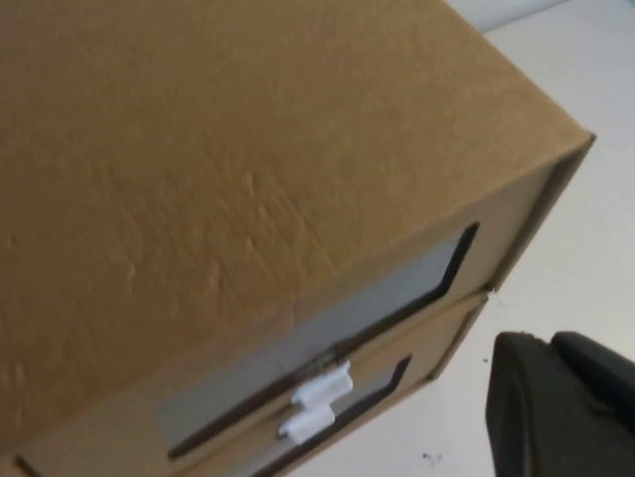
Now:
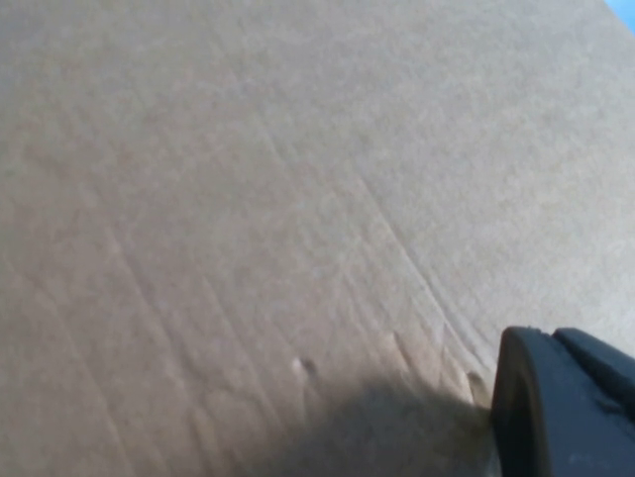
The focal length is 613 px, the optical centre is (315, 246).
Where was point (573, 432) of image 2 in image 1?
on the gripper
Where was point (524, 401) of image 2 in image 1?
on the gripper
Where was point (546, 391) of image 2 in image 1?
on the gripper
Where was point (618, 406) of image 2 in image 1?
on the gripper
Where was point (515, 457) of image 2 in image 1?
on the gripper
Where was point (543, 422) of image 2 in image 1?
on the gripper
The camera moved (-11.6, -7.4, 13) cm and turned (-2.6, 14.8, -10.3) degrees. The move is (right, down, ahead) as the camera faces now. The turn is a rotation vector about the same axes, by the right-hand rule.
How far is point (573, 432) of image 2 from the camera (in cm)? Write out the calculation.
Match in image 1: it moves with the camera, so can't triangulate
Depth by eye ≈ 8.1 cm
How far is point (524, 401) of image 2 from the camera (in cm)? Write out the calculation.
Match in image 1: it moves with the camera, so can't triangulate
Depth by eye ≈ 9.4 cm
